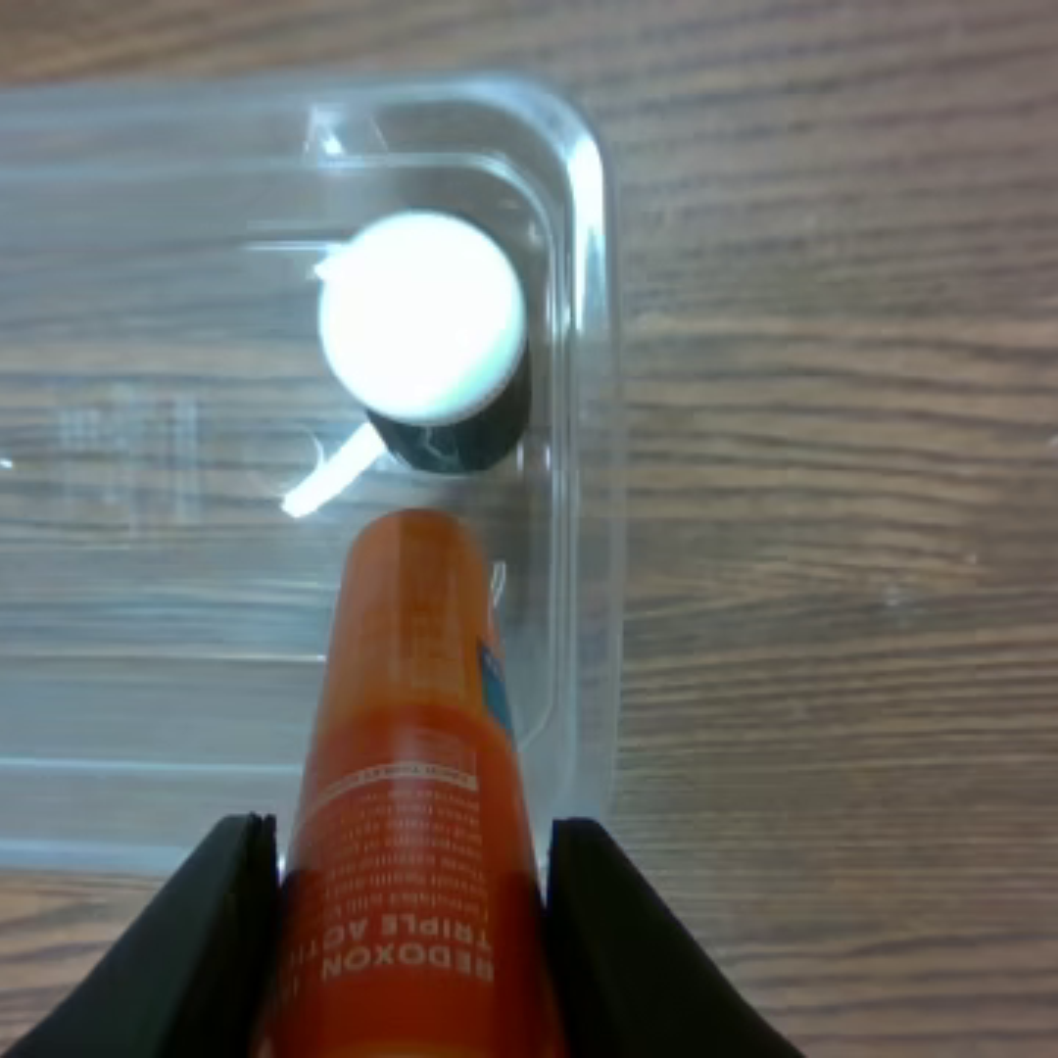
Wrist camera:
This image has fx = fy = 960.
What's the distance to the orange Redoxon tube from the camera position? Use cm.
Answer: ~8 cm
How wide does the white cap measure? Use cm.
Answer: ~3 cm
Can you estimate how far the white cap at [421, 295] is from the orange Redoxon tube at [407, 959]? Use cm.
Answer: ~9 cm
